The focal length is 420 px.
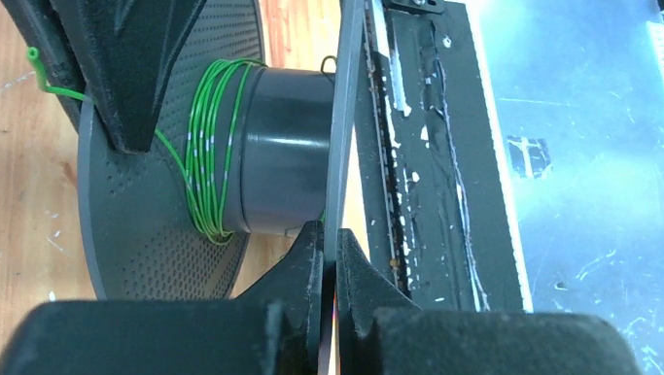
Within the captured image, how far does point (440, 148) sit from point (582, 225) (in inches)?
7.41

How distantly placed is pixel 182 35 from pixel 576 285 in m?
0.433

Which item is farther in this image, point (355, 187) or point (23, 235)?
point (355, 187)

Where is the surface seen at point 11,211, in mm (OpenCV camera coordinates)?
(-188, 14, 243)

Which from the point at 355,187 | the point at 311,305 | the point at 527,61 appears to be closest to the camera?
the point at 311,305

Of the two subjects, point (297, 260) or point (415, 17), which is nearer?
point (297, 260)

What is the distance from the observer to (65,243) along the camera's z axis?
9.83 inches

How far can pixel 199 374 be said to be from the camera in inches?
1.21

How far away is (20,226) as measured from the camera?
24.2 centimetres

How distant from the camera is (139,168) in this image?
5.36 inches

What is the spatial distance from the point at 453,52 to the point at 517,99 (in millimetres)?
89

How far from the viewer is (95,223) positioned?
11.9 cm

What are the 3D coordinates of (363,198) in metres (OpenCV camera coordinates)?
(0.026, 0.009, 0.349)

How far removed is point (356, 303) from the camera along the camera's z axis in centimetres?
8.0

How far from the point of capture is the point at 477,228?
380 mm

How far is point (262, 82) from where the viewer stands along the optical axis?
0.578 feet

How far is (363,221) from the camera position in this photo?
33.6 cm

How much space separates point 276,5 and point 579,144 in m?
0.363

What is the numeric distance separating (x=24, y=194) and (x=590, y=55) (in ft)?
1.985

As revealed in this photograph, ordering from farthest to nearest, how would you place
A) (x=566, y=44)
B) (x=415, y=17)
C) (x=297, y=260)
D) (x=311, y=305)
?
(x=566, y=44) → (x=415, y=17) → (x=297, y=260) → (x=311, y=305)

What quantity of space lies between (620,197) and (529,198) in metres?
0.150

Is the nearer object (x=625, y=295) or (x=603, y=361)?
(x=603, y=361)

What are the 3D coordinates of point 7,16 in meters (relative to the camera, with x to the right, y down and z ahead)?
(-0.209, -0.110, 0.265)
